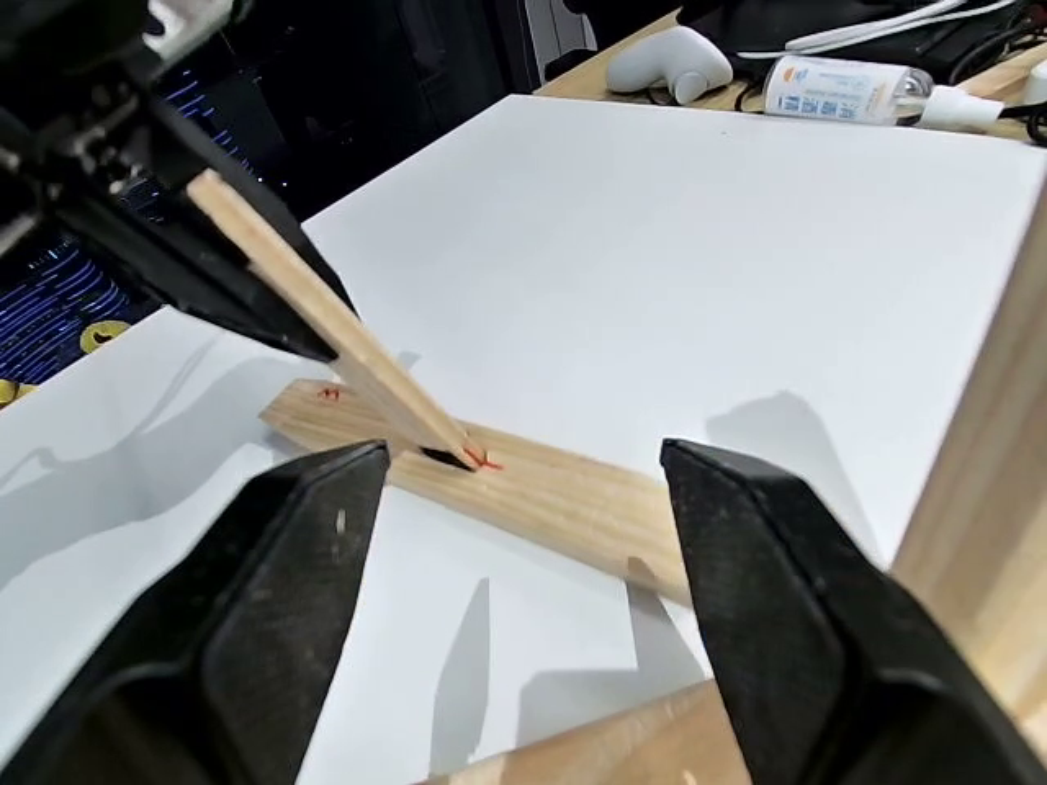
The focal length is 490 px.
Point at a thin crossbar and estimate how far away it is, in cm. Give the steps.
Location: (328, 319)
Edges: (192, 180), (464, 467)
Size in the image = sqrt((464 - 192)^2 + (467 - 180)^2) = 395 px
True size ≈ 12.7 cm
Distance = focal length * true size / size in the image = 490 * 12.7 / 395 = 15.8 cm
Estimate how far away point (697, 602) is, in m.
0.086
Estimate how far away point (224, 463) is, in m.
0.278
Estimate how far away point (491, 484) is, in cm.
20.1
